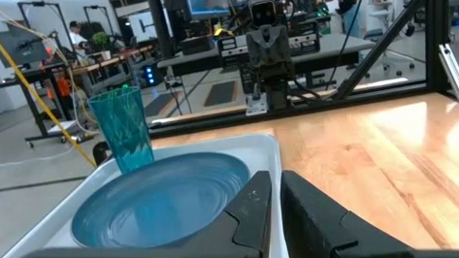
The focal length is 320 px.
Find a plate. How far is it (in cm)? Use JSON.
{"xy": [162, 201], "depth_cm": 48.3}
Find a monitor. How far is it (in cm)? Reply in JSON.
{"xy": [208, 3], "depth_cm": 116.5}
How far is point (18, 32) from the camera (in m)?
4.01
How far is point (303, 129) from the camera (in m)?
0.66
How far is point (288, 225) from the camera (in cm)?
9.1
